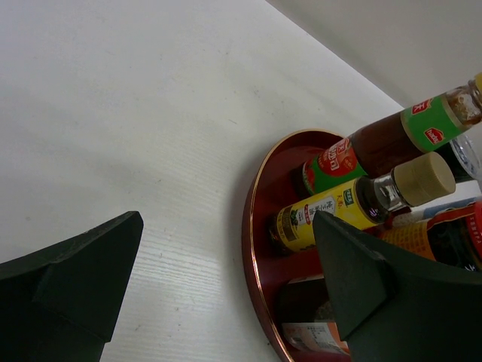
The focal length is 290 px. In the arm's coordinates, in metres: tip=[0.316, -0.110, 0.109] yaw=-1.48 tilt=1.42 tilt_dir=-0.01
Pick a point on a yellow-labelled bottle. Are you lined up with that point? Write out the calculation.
Yellow-labelled bottle: at (364, 201)
Where the gripper would land if lowered straight down: (157, 259)
Offset right in the image: about 0.104 m
Offset up in the image: about 0.033 m
Image right, in the arm's axes = (cos(yaw), sin(yaw)) = (cos(-1.48), sin(-1.48)) = (0.091, -0.996)
Image up, in the arm's axes = (-sin(yaw), cos(yaw)) = (0.996, 0.091)
Move = offset right * image right + offset up * image up = 0.104 * (0.091, -0.996) + 0.033 * (0.996, 0.091) = (0.042, -0.101) m
Target = tip + move = (0.316, -0.110) + (0.042, -0.101) = (0.358, -0.211) m
Distance to move = sqrt(0.042^2 + (-0.101)^2) = 0.109 m
Lined up (within 0.02 m)? 0.109 >= 0.02, so no
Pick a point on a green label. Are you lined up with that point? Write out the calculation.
Green label: at (431, 124)
Where the gripper would land if lowered straight down: (157, 259)
Offset right in the image: about 0.146 m
Offset up in the image: about 0.091 m
Image right, in the arm's axes = (cos(yaw), sin(yaw)) = (cos(-1.48), sin(-1.48)) = (0.091, -0.996)
Image up, in the arm's axes = (-sin(yaw), cos(yaw)) = (0.996, 0.091)
Move = offset right * image right + offset up * image up = 0.146 * (0.091, -0.996) + 0.091 * (0.996, 0.091) = (0.104, -0.137) m
Target = tip + move = (0.316, -0.110) + (0.104, -0.137) = (0.420, -0.247) m
Distance to move = sqrt(0.104^2 + (-0.137)^2) = 0.172 m
Lined up (within 0.02 m)? 0.172 >= 0.02, so no
